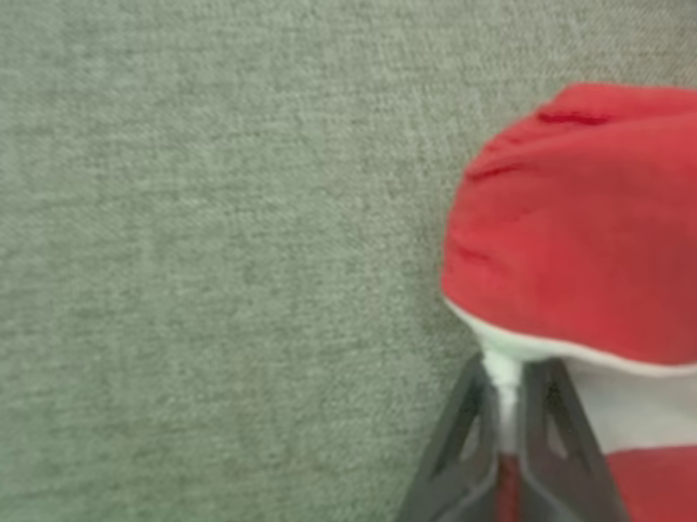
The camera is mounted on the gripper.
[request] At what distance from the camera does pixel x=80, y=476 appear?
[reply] 100 mm
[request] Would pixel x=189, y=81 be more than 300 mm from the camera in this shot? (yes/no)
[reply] No
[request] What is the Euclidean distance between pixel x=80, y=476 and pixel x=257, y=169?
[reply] 54 mm
